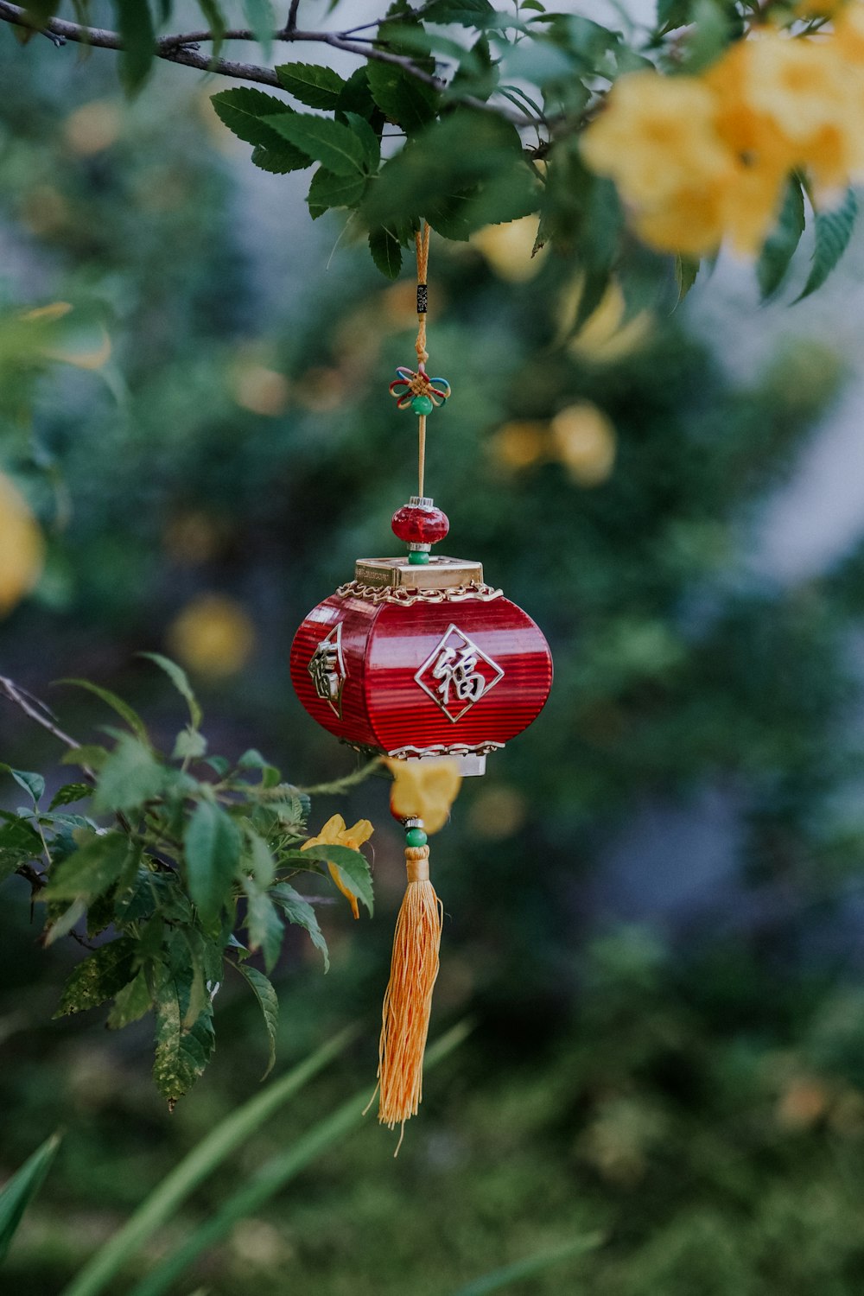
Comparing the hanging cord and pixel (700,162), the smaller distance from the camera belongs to pixel (700,162).
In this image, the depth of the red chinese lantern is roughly 22 inches.
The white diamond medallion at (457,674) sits 22 inches from the camera.
